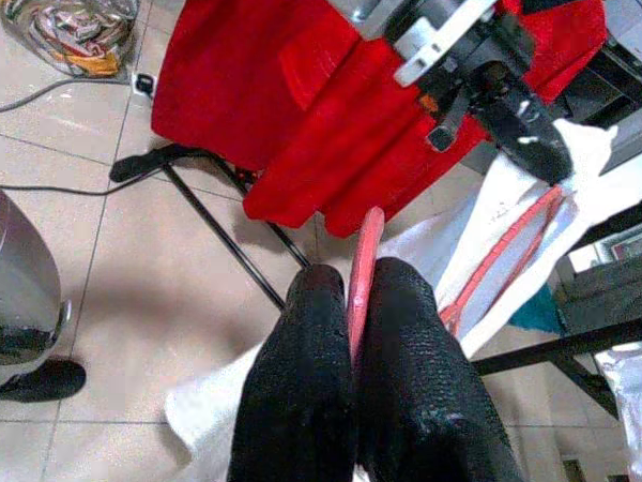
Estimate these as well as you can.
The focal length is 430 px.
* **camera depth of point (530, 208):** 26 centimetres
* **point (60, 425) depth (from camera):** 72 centimetres
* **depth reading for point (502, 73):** 24 centimetres
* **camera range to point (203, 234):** 104 centimetres
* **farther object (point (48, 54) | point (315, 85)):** point (48, 54)
